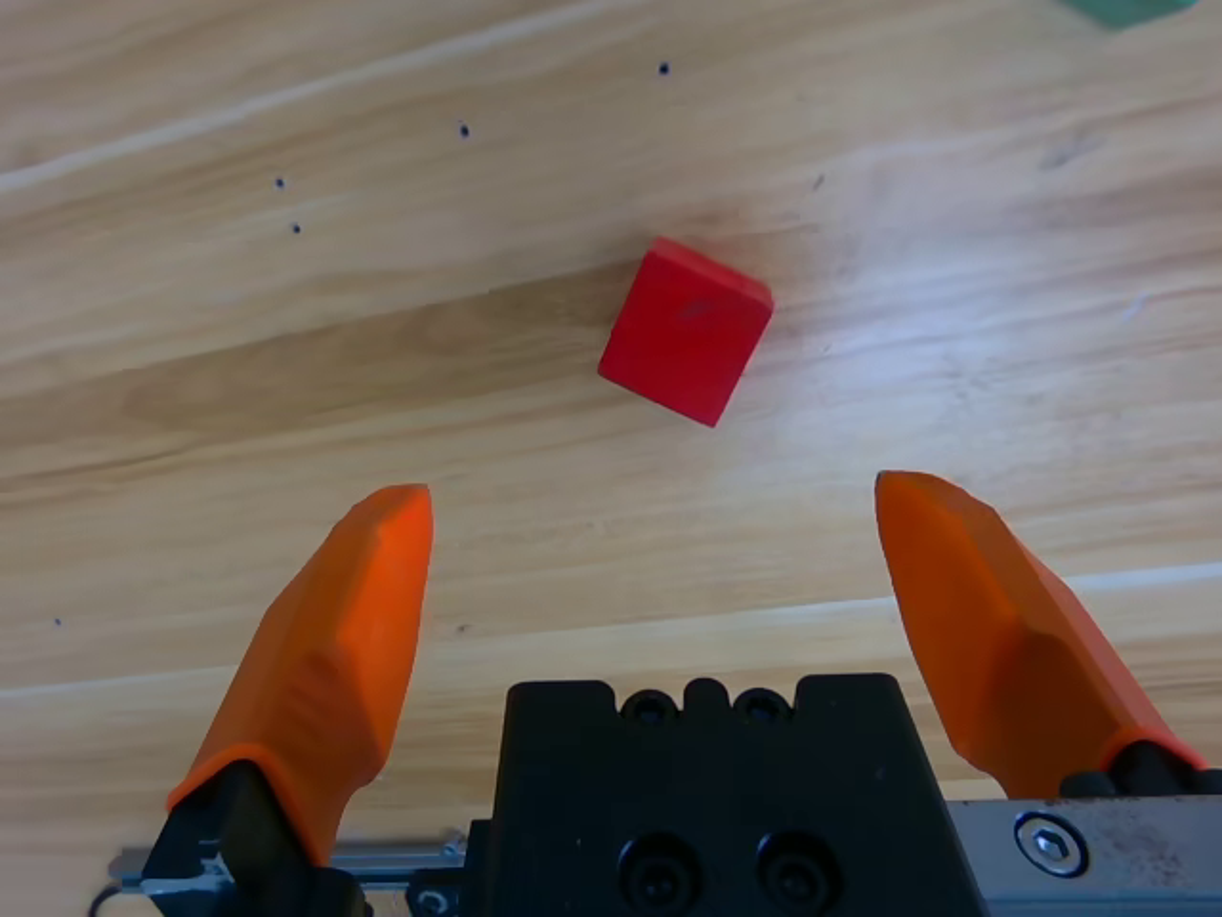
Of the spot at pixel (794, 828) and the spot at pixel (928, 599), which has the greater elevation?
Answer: The spot at pixel (794, 828).
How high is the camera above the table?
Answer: 26 cm.
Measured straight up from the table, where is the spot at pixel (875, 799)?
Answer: 20 cm.
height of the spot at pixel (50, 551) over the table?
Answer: 0 cm.
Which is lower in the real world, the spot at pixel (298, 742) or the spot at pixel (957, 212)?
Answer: The spot at pixel (957, 212).
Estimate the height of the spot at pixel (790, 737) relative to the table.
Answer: 20 cm.
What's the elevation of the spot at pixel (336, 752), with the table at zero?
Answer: 19 cm.
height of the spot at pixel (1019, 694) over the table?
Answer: 17 cm.
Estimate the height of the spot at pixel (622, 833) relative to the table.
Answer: 21 cm.
